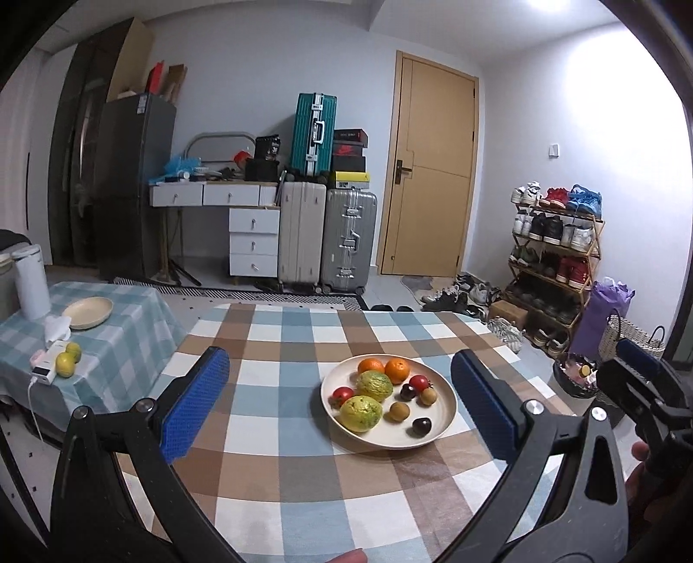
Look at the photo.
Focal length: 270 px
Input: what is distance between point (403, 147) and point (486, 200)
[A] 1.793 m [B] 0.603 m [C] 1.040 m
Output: C
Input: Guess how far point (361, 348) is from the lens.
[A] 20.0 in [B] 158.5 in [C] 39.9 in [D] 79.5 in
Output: A
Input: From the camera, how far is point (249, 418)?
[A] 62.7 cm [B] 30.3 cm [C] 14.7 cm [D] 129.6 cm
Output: B
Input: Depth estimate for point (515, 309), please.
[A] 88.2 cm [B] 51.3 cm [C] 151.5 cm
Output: C
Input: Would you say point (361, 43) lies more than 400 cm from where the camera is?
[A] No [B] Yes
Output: A
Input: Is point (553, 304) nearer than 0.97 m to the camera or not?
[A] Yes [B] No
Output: B
